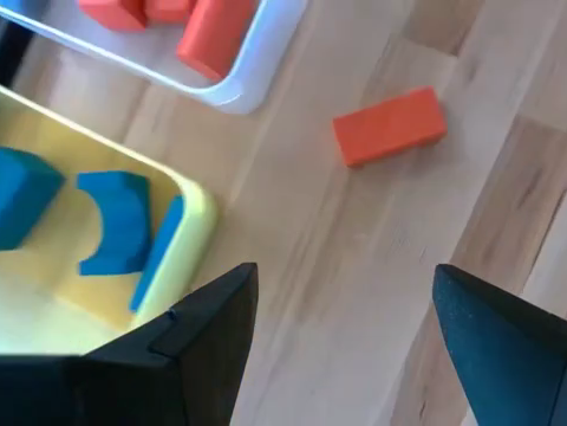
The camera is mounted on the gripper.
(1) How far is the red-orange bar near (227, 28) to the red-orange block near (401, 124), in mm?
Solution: 109 millimeters
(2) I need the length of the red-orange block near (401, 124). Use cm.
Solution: 6.0 centimeters
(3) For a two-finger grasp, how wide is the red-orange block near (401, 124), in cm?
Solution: 2.9 centimeters
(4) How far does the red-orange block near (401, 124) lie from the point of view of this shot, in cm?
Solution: 21.7 centimeters
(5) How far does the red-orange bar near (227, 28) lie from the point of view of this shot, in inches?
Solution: 8.2 inches
